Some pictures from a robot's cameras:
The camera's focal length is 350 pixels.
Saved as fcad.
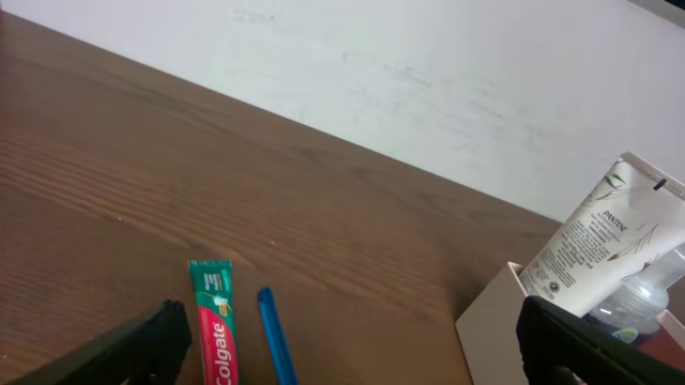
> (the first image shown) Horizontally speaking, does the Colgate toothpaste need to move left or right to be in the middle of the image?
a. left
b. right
b. right
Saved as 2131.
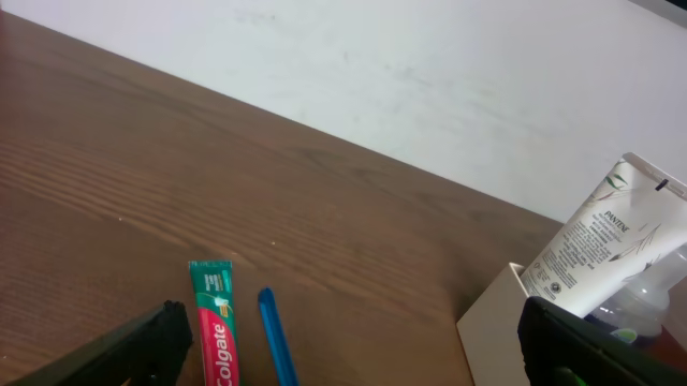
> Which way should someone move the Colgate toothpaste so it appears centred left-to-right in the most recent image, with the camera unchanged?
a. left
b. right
b. right
